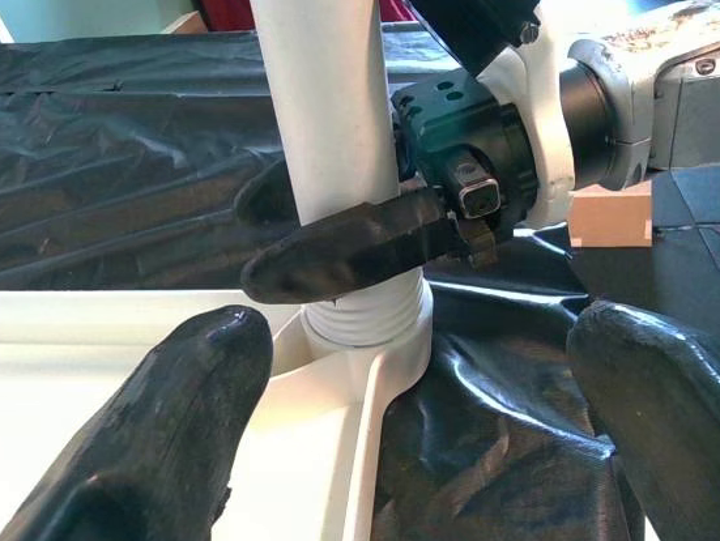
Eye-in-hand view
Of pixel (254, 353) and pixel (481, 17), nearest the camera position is pixel (254, 353).
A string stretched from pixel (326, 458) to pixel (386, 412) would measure 4 centimeters.
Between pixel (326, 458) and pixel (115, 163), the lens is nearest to pixel (326, 458).
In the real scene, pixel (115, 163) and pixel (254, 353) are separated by 41 centimeters, point to point.
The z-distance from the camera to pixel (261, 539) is 17 centimeters.
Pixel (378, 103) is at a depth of 17 centimeters.
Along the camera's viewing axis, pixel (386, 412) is 21 centimeters out.
